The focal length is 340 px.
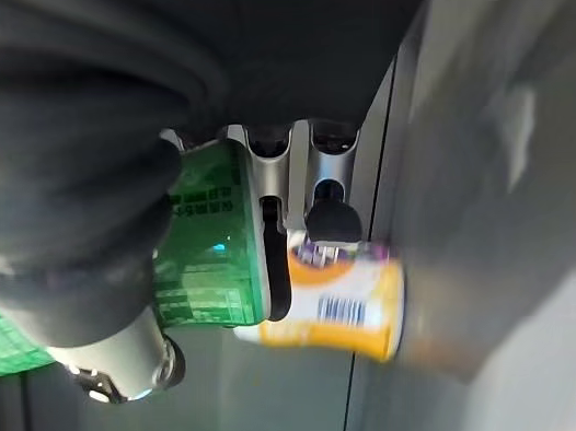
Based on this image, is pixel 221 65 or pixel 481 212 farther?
pixel 481 212

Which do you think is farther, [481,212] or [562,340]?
[481,212]

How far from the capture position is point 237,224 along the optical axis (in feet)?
0.316

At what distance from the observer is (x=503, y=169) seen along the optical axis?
14.0 cm

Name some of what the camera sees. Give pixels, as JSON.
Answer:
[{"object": "green can", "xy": [211, 253]}]

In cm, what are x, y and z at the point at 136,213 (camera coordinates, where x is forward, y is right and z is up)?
(5.9, -2.6, 0.0)

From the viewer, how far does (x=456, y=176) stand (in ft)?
0.603

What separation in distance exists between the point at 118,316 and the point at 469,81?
0.189 meters

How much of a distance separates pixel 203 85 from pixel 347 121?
2.11 inches

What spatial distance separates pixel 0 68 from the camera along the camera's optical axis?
0.044m

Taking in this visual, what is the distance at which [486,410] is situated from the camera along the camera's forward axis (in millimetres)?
127

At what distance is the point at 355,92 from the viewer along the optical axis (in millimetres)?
88

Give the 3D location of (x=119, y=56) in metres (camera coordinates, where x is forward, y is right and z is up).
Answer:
(0.051, -0.024, 0.023)

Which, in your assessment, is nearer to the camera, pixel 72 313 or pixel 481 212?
pixel 72 313

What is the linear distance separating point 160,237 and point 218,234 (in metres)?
0.029

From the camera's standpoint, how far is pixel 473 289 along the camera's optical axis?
0.496 ft

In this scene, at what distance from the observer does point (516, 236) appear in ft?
0.412
